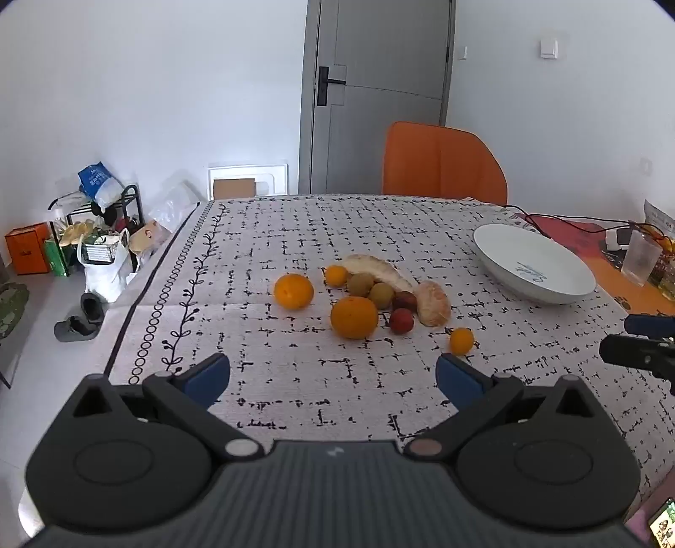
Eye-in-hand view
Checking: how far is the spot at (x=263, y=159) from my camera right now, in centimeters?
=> It's about 166.9 cm away.
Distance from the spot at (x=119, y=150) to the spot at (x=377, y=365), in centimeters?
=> It comes to 196.4 cm.
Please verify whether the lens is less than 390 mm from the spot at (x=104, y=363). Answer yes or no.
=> yes
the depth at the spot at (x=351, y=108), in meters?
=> The camera is 1.581 m from the spot at (x=351, y=108).
